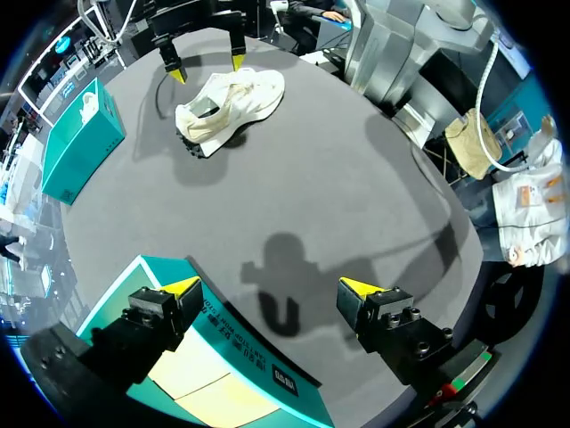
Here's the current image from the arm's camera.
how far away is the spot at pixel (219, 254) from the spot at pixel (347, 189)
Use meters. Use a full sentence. distance from the spot at pixel (347, 189) to the spot at pixel (219, 254) is roughly 0.274 m
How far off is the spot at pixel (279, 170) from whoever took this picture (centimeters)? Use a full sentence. In camera coordinates, the spot at pixel (279, 170) has a depth of 36.2 cm.
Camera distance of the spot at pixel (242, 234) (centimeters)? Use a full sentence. From where the picture was taken, the spot at pixel (242, 234) is about 32.6 cm away.
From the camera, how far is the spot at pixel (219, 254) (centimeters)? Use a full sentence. The estimated depth of the spot at pixel (219, 254) from the camera is 31.5 cm.
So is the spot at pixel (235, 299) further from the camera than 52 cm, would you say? no
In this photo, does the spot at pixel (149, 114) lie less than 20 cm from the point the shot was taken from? no
